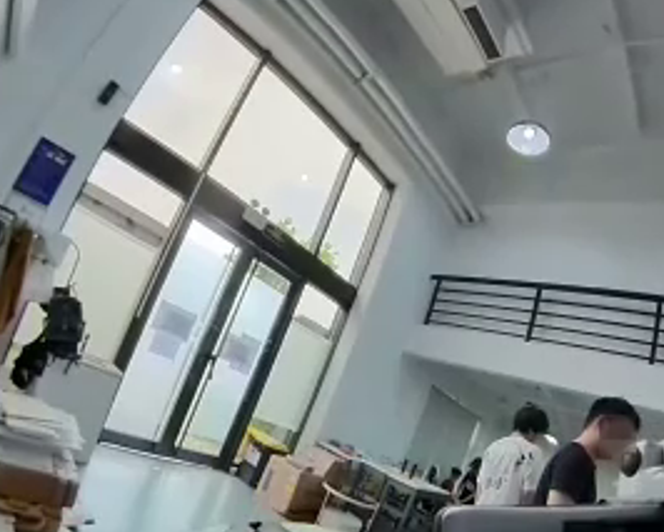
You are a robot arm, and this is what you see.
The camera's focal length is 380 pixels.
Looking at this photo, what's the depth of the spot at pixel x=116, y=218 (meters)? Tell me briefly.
Approximately 2.94 m.
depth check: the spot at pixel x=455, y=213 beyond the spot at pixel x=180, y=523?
Yes.
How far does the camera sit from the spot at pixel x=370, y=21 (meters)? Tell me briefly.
I'd estimate 4.34 m.
